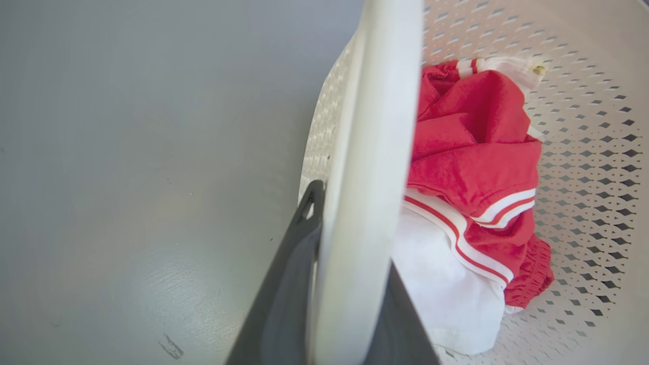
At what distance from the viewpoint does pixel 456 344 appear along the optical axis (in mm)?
161

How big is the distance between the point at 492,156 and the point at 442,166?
3.0cm

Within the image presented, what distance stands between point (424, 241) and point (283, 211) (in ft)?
0.350

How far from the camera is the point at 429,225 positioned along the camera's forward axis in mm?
159

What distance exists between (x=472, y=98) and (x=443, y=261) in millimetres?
107

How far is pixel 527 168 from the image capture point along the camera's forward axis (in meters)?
0.148

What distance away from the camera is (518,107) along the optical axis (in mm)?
153

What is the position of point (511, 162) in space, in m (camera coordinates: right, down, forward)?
(0.113, -0.007, 0.145)

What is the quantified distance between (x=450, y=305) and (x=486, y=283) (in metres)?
0.028

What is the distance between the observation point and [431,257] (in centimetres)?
15.9

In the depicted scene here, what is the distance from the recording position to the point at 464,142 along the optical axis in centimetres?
14.8

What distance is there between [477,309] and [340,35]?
0.230 metres

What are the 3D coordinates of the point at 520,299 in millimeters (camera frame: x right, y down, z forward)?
(149, 95, 179)

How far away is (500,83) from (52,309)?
324 millimetres

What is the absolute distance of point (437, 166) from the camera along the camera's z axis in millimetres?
146

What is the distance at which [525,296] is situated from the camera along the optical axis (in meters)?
0.178

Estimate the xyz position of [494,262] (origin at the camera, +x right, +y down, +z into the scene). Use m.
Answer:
(0.112, 0.058, 0.159)

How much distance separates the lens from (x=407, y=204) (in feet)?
0.514
